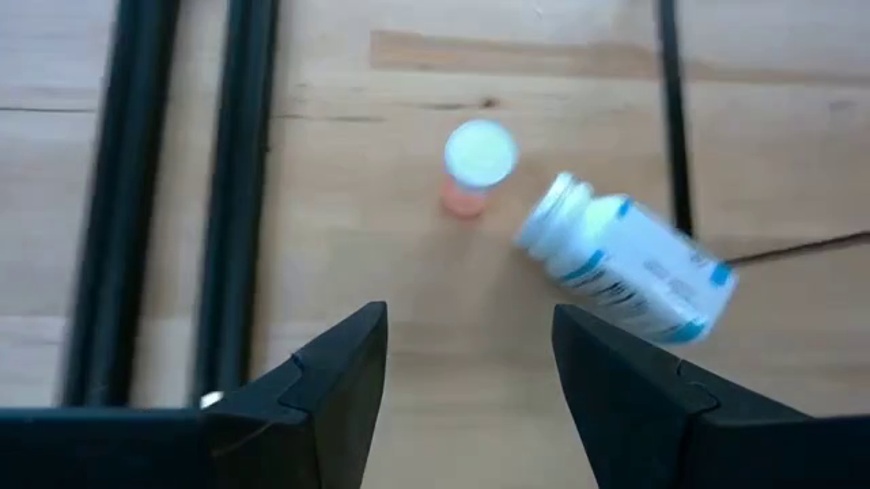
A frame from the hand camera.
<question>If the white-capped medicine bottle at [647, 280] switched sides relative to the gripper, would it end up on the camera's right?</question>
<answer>no</answer>
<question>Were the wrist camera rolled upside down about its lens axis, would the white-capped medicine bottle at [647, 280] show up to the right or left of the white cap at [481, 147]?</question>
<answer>left</answer>
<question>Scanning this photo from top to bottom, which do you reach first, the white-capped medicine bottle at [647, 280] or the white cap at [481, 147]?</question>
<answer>the white cap</answer>
